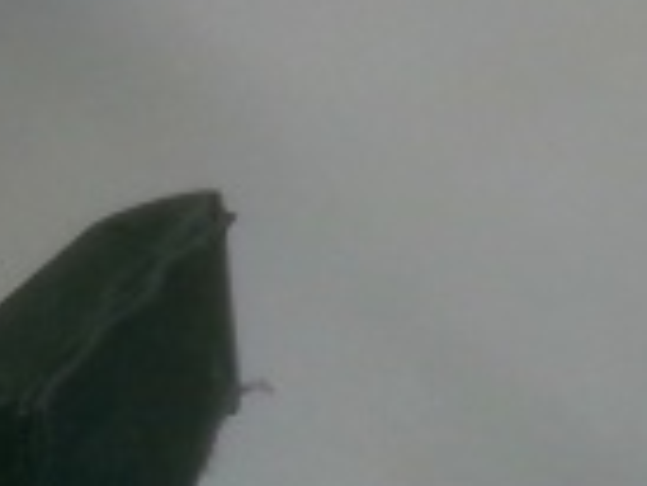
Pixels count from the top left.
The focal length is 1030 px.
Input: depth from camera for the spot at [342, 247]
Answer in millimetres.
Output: 214
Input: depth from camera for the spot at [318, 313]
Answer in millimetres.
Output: 203
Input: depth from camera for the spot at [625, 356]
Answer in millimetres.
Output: 178
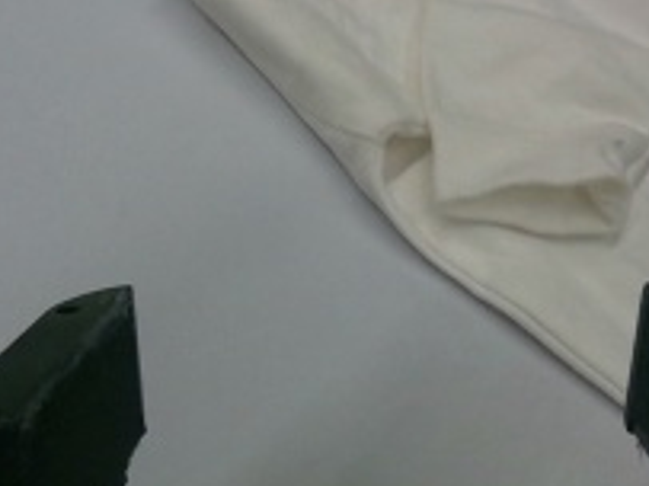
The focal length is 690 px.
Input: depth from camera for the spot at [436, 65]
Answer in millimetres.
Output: 261
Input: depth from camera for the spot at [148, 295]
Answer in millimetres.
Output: 189
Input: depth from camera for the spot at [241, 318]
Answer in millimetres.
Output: 186
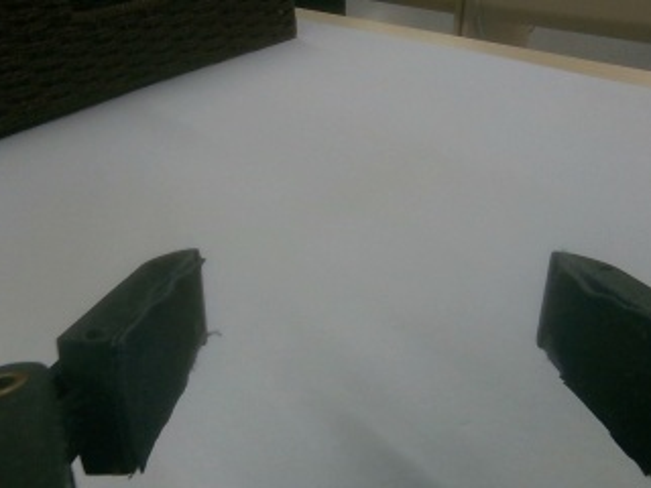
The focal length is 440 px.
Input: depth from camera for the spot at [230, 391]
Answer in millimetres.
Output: 164
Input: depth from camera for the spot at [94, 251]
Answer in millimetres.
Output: 239
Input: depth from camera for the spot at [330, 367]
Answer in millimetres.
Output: 168
